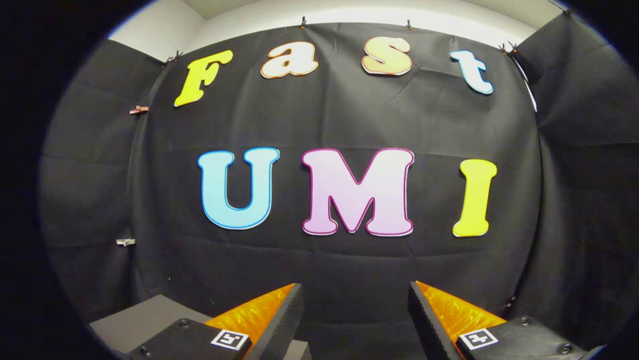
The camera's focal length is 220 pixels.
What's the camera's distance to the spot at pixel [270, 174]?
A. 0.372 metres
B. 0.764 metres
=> B. 0.764 metres
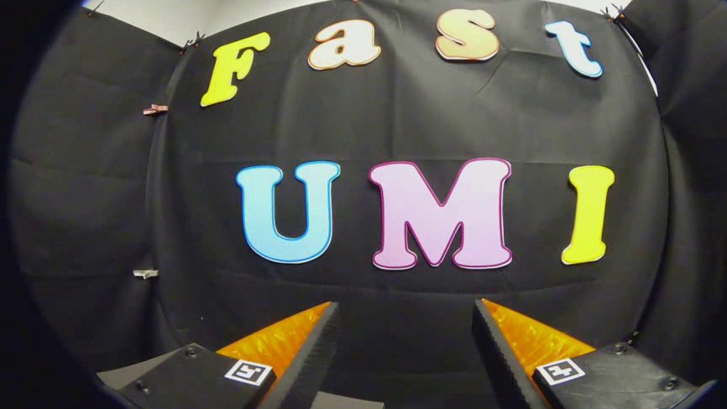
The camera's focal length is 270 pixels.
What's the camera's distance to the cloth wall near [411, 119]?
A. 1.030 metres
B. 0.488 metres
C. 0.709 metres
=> C. 0.709 metres
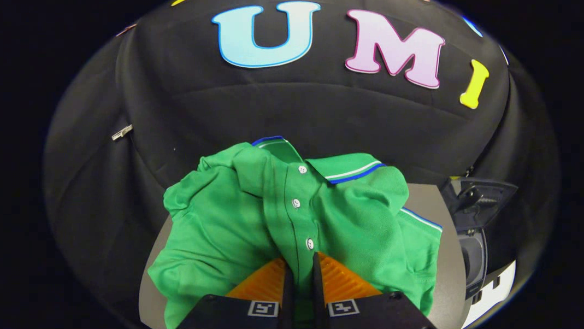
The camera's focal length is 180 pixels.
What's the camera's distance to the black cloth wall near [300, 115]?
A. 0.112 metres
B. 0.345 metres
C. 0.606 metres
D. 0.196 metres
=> C. 0.606 metres
